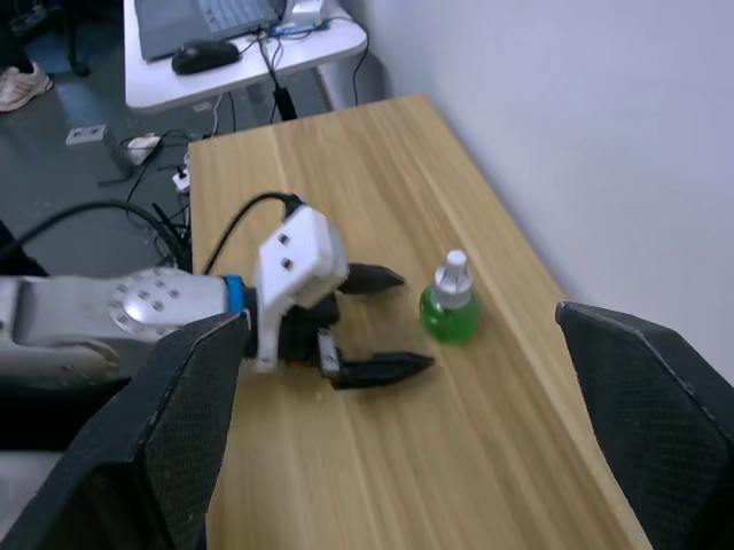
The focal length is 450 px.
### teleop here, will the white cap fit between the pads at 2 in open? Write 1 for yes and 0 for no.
1

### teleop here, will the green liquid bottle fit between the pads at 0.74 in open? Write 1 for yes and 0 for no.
0

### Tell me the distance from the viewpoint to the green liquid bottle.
I'd estimate 12.8 in.

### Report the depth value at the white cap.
Somewhere near 12.4 in.

